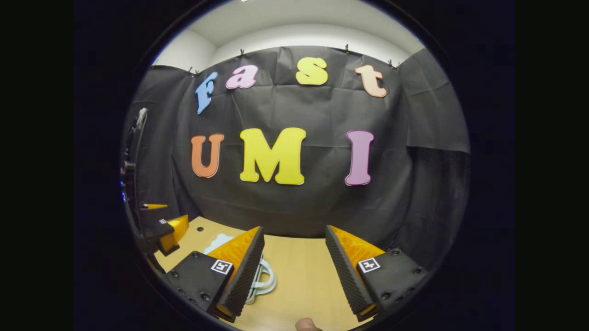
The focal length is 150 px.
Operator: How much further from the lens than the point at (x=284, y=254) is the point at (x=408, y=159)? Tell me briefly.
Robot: 13.0 centimetres farther.
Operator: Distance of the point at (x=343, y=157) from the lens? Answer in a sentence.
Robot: Its depth is about 71.2 centimetres.
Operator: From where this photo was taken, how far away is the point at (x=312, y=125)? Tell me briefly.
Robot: 73.4 centimetres or so.
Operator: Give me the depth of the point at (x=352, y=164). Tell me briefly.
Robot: Roughly 70.8 centimetres.
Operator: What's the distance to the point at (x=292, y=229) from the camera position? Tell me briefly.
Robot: Depth: 78.4 centimetres.
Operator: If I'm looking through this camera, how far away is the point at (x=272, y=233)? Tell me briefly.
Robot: Roughly 80.2 centimetres from the viewpoint.
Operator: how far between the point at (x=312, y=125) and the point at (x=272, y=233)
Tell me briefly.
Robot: About 75.6 centimetres.
